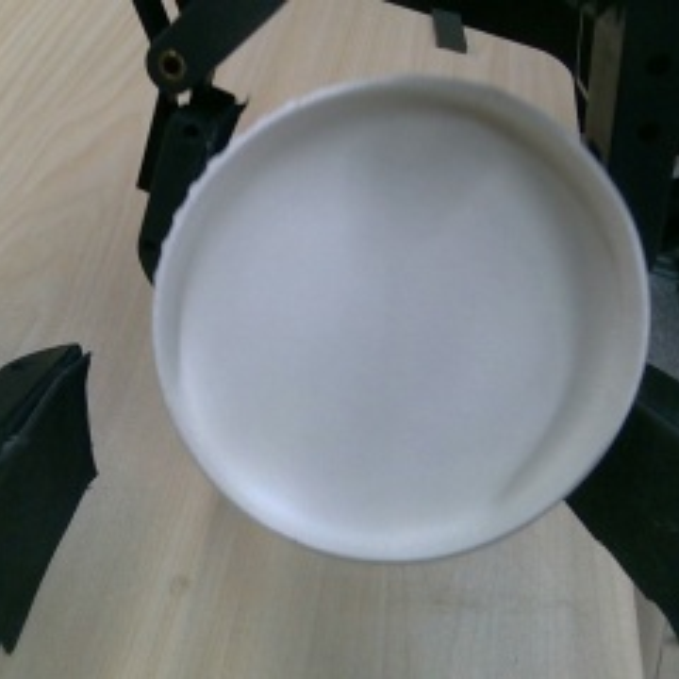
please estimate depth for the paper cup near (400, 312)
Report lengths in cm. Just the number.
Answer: 7
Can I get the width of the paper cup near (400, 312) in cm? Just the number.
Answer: 6
